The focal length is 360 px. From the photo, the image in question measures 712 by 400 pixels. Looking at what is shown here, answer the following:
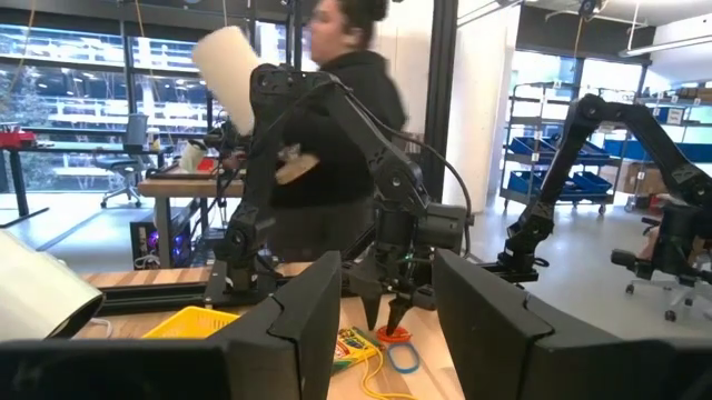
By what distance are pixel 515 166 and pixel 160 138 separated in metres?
4.11

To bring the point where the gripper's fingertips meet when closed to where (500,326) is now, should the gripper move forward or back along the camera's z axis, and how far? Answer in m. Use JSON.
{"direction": "back", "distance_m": 0.043}

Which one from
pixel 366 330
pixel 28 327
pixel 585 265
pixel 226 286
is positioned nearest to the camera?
pixel 28 327

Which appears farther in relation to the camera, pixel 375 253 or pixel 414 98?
pixel 414 98

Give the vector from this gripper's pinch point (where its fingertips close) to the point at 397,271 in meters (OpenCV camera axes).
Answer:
(0.046, 0.079, 0.406)

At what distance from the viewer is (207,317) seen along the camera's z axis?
521mm

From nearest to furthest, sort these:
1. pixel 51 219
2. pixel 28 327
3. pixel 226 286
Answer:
1. pixel 28 327
2. pixel 226 286
3. pixel 51 219

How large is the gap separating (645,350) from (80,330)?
2.344ft

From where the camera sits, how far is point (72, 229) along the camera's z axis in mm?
3370

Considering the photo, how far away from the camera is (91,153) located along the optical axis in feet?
12.40

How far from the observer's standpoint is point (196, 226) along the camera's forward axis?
2692 millimetres

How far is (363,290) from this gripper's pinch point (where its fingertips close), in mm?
411

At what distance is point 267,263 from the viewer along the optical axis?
0.73m

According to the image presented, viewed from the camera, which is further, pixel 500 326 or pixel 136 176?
pixel 136 176

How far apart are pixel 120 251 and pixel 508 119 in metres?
4.33

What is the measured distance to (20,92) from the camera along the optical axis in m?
3.54

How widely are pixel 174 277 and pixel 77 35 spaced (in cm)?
415.2

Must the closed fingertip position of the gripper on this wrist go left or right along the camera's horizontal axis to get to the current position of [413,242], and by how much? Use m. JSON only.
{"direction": "right", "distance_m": 0.071}

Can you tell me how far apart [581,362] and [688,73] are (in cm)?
611.5

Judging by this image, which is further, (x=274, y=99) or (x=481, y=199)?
(x=481, y=199)

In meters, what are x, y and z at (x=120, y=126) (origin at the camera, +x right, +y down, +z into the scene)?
(-2.491, -0.812, 3.743)

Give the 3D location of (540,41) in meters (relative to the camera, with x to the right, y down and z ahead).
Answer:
(2.294, -2.045, 4.509)

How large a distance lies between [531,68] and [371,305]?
495.0 centimetres

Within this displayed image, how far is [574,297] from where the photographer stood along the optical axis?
2497 mm

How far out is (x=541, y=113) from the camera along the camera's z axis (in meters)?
4.52

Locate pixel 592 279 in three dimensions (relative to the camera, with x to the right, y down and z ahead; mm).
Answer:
(1830, 595, 2792)

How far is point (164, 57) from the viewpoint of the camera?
12.251 feet
